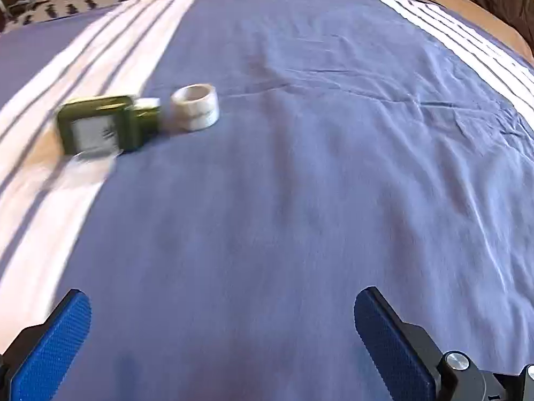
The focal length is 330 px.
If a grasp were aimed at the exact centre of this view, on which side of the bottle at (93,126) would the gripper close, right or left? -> right
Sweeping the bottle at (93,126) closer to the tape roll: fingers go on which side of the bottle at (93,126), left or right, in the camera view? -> left
